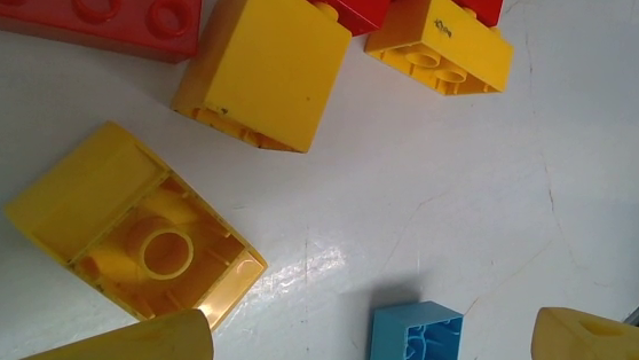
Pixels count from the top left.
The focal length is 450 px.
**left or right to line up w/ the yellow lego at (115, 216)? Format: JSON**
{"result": "left"}

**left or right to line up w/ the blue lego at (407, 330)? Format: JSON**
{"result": "right"}

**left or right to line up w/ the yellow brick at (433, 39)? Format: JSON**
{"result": "right"}

